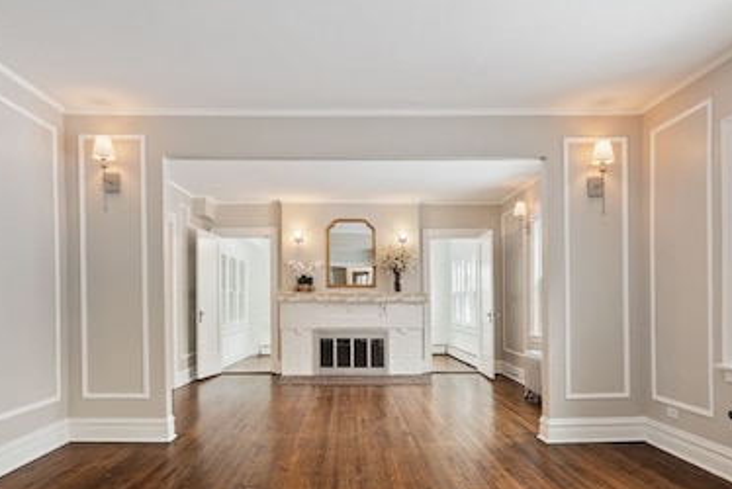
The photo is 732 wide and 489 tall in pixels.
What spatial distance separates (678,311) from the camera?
3.88 metres

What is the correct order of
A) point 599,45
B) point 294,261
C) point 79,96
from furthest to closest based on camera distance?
point 294,261
point 79,96
point 599,45

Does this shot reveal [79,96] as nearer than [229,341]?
Yes

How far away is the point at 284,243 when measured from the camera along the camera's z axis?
834 cm

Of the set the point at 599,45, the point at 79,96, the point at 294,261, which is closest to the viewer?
the point at 599,45

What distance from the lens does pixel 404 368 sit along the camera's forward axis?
25.8 ft

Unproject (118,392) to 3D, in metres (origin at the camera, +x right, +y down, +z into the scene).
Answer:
(-1.94, 1.18, 4.41)

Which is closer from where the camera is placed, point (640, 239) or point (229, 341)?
point (640, 239)

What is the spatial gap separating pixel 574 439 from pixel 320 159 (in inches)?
118

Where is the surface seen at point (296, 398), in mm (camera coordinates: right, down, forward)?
(-798, 1800, 6386)

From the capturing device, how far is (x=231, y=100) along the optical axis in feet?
14.3

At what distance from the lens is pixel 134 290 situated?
4.49 meters

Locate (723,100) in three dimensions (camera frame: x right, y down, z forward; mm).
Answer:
(2244, -889, 3509)

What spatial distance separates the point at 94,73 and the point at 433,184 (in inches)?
168

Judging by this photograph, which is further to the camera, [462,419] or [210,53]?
[462,419]

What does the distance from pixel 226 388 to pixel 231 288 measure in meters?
2.77

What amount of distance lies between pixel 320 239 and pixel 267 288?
346 centimetres

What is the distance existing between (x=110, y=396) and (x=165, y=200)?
1.61 m

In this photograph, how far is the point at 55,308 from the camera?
432 cm

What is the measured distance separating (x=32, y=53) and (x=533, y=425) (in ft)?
15.1

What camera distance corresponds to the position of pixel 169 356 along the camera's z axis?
451 centimetres

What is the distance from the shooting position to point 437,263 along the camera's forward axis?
37.5ft

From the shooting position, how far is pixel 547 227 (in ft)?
14.7
